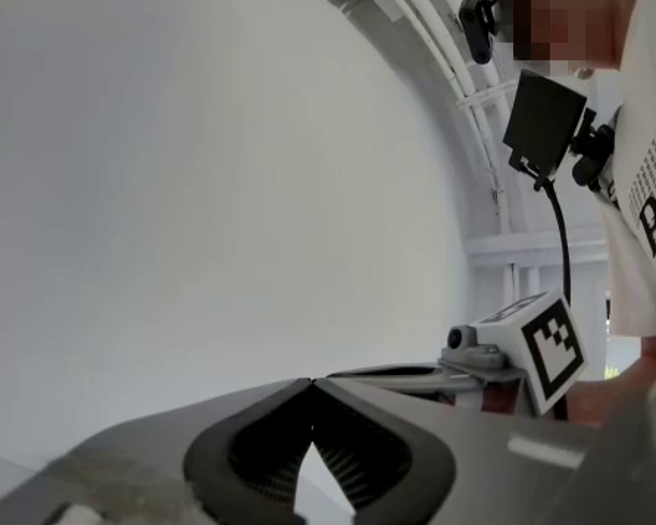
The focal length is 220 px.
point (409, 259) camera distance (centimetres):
96.5
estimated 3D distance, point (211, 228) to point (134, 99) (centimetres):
32.4
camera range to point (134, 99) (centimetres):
28.7
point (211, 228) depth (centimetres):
40.7
